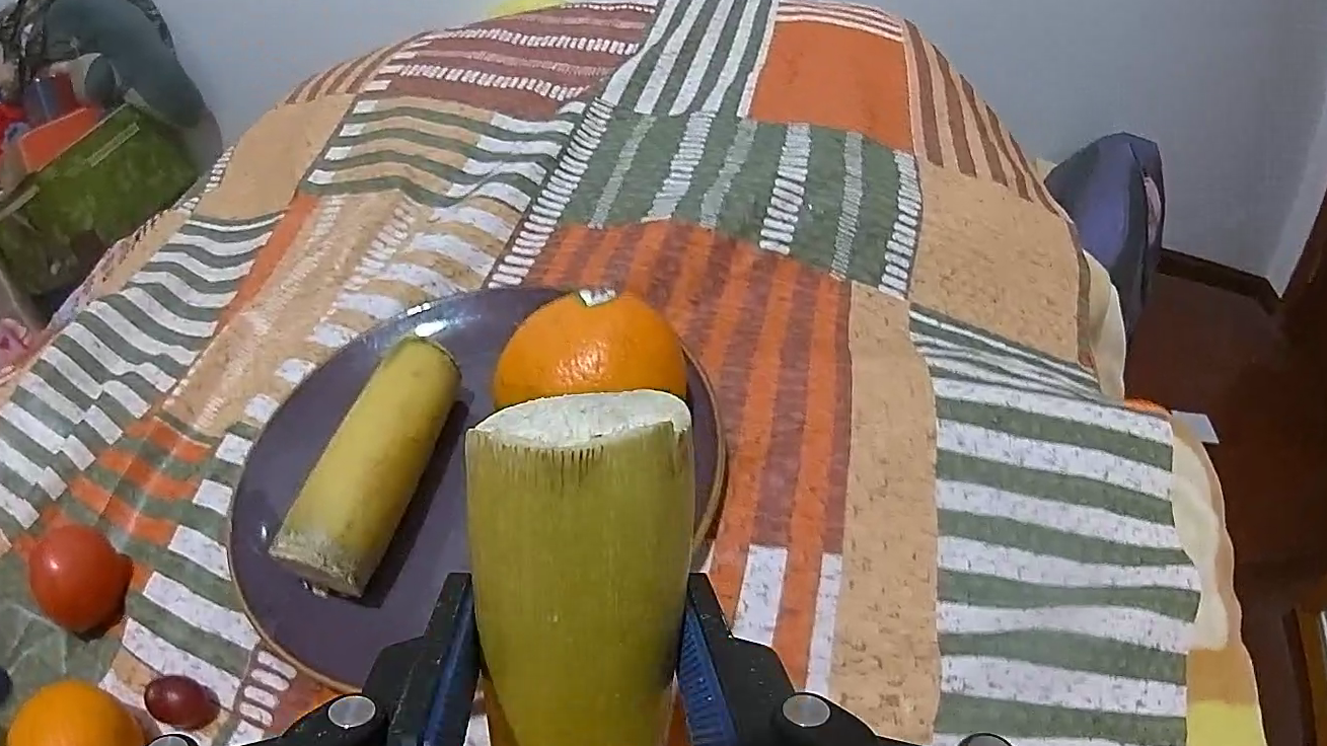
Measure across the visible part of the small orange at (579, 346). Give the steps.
Physical size ≈ 5.9 cm
Edges: (502, 351), (678, 340)
Apparent size = √((678 − 502)² + (351 − 340)²) = 176 px
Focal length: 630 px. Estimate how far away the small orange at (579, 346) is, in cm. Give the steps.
Distance = focal length × physical size ÷ apparent size = 630 × 5.9 ÷ 176 = 21.1 cm
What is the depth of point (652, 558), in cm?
8.9
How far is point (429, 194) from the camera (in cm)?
37.1
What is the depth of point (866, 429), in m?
0.213
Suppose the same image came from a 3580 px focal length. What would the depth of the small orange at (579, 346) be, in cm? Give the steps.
Distance = focal length × physical size ÷ apparent size = 3580 × 5.9 ÷ 176 = 120.0 cm
